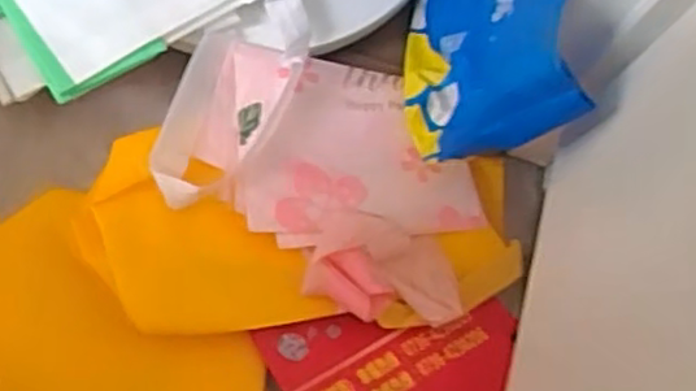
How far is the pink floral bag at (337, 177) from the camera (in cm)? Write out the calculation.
Edges: (175, 93), (482, 226)
True span ≈ 24.9 cm
Apparent span = sqrt((482 - 175)^2 + (226 - 93)^2) = 335 px
Focal length ≈ 870 px
Depth = focal length * true span / apparent span = 870 * 24.9 / 335 = 64.7 cm
